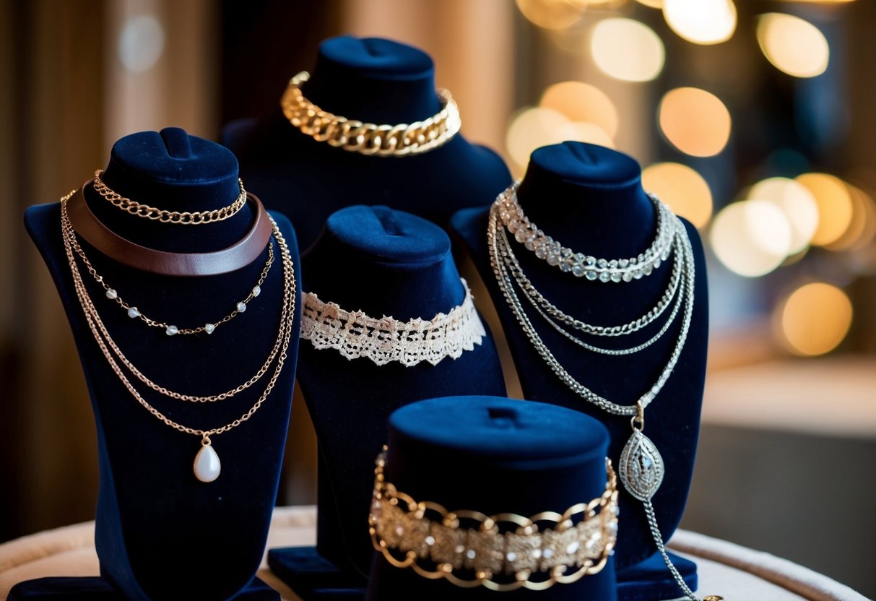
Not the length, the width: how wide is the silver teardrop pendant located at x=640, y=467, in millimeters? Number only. 27
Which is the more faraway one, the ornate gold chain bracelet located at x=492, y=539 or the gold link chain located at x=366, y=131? gold link chain
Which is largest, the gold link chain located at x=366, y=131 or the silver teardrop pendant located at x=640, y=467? gold link chain
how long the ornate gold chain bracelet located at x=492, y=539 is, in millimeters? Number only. 119
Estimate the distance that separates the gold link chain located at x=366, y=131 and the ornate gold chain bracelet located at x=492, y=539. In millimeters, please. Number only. 384
